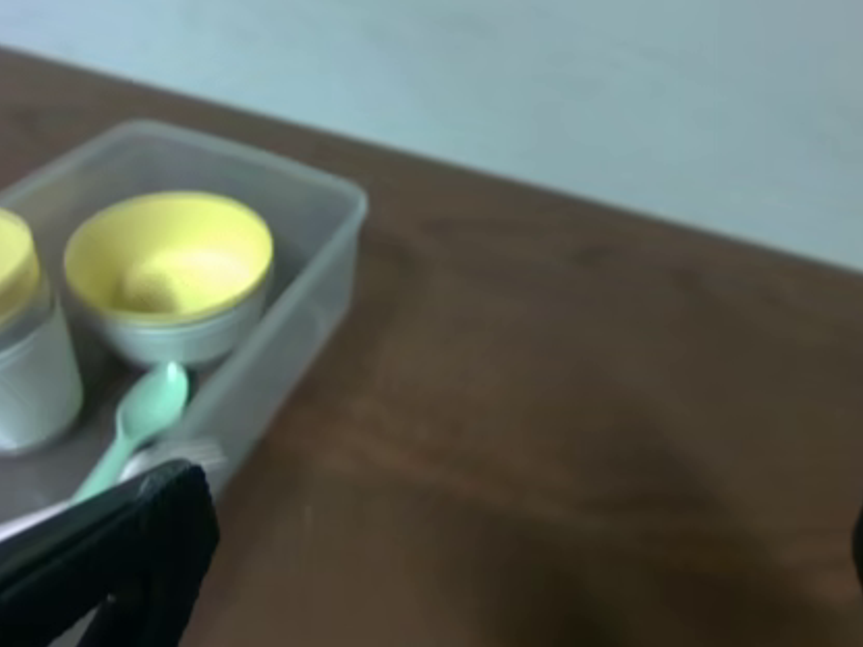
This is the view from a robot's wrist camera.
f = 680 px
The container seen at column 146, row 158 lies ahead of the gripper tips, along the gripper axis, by 365 mm.
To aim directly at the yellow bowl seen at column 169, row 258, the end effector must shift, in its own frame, down.
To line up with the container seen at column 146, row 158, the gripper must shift left.
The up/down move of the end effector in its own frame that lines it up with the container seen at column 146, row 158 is 40 mm down.
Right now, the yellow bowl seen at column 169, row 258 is 431 mm from the gripper tips.
